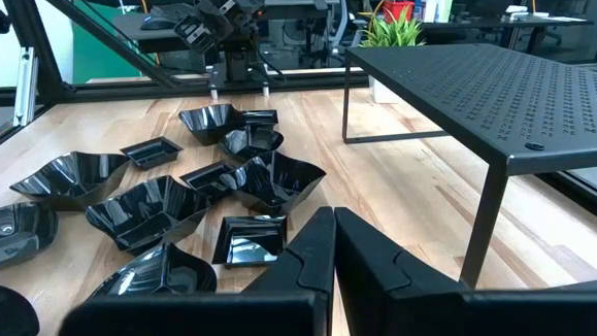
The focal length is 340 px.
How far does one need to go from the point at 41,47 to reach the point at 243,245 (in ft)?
1.872

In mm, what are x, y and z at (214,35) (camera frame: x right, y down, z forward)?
(-128, -204, 512)

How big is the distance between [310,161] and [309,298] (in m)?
0.416

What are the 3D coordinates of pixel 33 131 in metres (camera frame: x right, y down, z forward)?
(-0.424, -0.059, 0.537)

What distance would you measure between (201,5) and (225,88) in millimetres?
226

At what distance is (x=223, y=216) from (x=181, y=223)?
44 millimetres

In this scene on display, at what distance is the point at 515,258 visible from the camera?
0.971 ft

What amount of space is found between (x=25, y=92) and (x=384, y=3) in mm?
2350

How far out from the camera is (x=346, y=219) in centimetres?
9.4

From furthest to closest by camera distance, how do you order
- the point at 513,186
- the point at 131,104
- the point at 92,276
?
the point at 131,104 > the point at 513,186 > the point at 92,276

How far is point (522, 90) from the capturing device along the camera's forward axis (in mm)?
276

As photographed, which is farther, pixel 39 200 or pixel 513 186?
pixel 513 186

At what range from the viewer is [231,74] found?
27.50 inches

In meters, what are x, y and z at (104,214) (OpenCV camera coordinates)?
(-0.176, 0.042, 0.305)

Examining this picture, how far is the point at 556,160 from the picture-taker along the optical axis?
18.1 centimetres

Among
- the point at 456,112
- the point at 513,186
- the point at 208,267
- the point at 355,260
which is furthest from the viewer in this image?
the point at 513,186

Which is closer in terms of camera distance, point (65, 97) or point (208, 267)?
point (208, 267)

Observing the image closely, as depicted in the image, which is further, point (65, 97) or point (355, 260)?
point (65, 97)

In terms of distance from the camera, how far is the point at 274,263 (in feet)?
0.225

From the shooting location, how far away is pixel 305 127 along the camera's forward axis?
552 mm

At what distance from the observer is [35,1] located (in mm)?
552

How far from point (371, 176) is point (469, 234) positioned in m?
0.131

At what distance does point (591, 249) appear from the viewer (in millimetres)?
305
